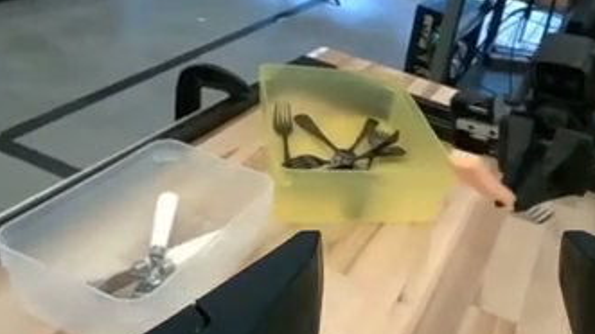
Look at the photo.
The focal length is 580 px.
Camera-to-spot at pixel 543,146 range?
A) 23.8 centimetres B) 13.2 centimetres C) 43.0 centimetres
Answer: C
Camera-to-spot at pixel 45,121 range?
A) 358.3 centimetres B) 227.7 centimetres
Answer: B
Camera-to-spot at pixel 374,13 range?
A) 390.0 centimetres B) 585.4 centimetres C) 173.1 centimetres D) 259.8 centimetres
Answer: A
